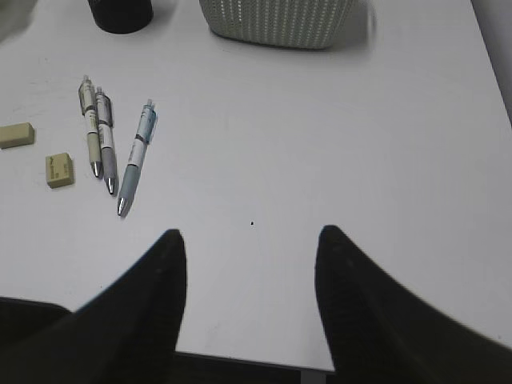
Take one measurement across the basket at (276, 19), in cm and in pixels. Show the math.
True size ≈ 16.4 cm
Opposite edges: (208, 25), (343, 25)
Apparent size = 343 - 208 = 135 px
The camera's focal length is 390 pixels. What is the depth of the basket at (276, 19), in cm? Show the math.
Distance = focal length * true size / apparent size = 390 * 16.4 / 135 = 47.4 cm
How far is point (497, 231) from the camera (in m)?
0.361
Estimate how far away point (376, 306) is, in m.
0.078
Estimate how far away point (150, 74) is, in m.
0.459
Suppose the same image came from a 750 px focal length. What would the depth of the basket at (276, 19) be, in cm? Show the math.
Distance = focal length * true size / apparent size = 750 * 16.4 / 135 = 91.1 cm
